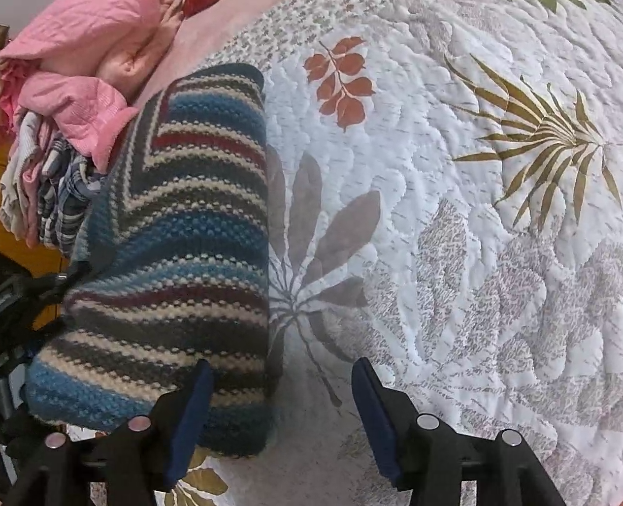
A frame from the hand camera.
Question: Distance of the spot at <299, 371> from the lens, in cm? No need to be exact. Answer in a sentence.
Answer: The z-distance from the camera to the spot at <299, 371> is 14 centimetres.

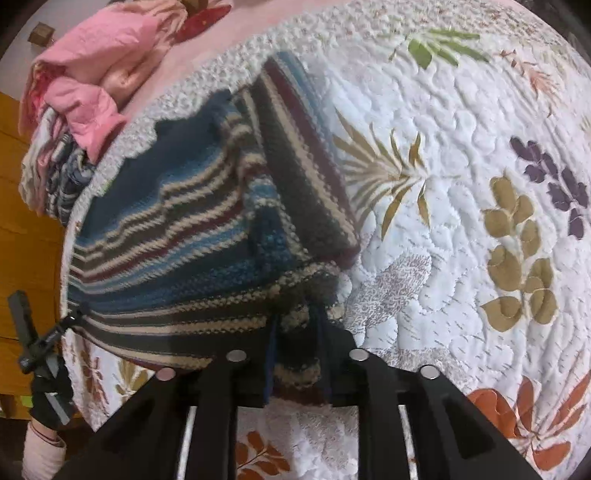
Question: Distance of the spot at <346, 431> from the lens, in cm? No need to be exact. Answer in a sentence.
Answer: The z-distance from the camera to the spot at <346, 431> is 10 centimetres.

